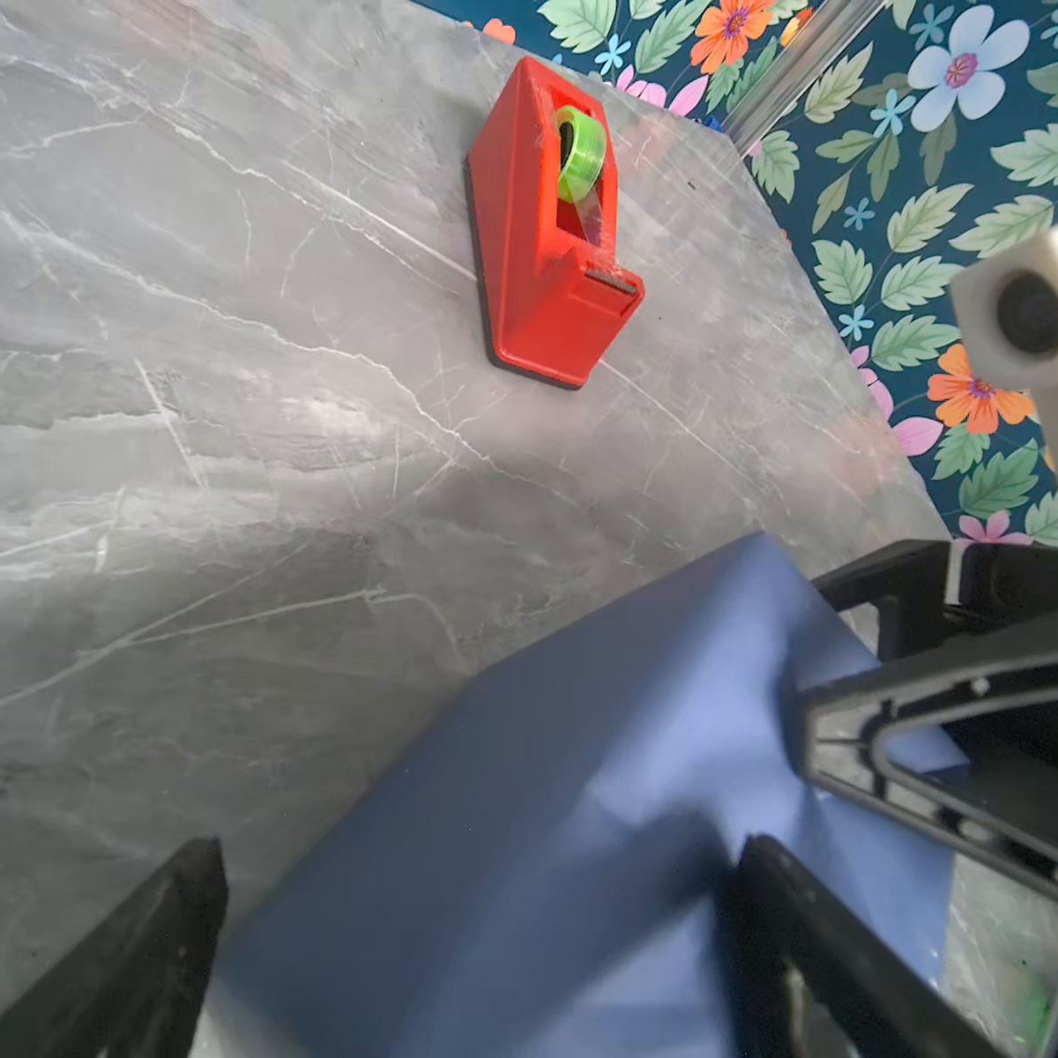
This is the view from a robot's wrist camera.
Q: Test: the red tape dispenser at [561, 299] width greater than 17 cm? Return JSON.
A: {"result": false}
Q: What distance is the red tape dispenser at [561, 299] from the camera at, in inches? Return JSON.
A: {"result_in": 11.1}
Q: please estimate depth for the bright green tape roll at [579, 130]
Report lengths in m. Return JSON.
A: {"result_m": 0.301}
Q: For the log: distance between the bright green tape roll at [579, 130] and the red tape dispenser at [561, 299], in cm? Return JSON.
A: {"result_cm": 9.1}
